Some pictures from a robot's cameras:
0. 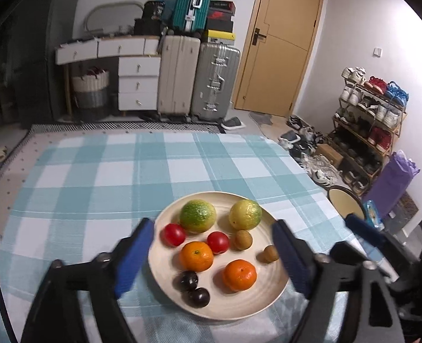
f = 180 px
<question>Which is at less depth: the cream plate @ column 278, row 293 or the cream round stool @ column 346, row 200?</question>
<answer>The cream plate</answer>
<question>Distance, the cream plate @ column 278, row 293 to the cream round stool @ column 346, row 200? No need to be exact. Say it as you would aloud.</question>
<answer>Eighty-seven centimetres</answer>
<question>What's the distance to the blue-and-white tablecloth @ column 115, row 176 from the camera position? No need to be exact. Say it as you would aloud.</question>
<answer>Thirty-six centimetres</answer>
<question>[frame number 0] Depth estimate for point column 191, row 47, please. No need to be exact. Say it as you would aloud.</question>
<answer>One hundred thirty centimetres</answer>
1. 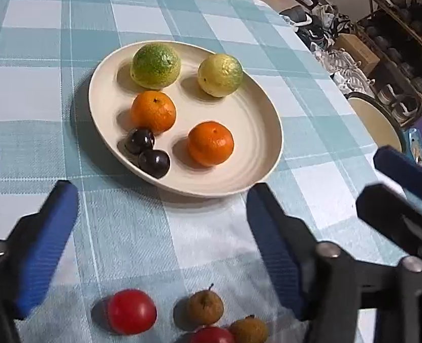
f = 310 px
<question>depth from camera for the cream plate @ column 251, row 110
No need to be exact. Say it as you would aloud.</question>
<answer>Thirty-nine centimetres</answer>
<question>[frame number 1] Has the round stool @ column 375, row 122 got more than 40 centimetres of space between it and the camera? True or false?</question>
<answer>True</answer>
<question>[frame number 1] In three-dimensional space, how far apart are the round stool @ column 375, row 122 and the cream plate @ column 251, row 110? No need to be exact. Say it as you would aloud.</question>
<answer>Eighty centimetres</answer>
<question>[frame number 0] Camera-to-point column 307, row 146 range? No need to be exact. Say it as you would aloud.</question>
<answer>One hundred sixty-six centimetres</answer>
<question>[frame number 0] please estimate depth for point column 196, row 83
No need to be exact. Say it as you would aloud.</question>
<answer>One hundred fifty-five centimetres</answer>
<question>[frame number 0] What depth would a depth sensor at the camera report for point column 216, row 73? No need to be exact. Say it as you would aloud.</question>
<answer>One hundred fifty-one centimetres</answer>
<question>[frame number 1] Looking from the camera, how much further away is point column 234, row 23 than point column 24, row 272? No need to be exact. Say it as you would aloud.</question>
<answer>Forty-seven centimetres</answer>
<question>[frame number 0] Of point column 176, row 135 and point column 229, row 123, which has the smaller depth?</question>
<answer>Point column 176, row 135</answer>
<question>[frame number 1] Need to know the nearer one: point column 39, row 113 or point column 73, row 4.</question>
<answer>Point column 39, row 113</answer>
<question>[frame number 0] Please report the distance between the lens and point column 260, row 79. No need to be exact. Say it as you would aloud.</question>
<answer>Two hundred ten centimetres</answer>
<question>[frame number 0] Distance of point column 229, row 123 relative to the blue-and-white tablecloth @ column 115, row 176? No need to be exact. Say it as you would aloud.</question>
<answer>One hundred sixty-three centimetres</answer>
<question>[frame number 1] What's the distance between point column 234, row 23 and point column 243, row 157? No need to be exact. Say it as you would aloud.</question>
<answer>Thirty-two centimetres</answer>
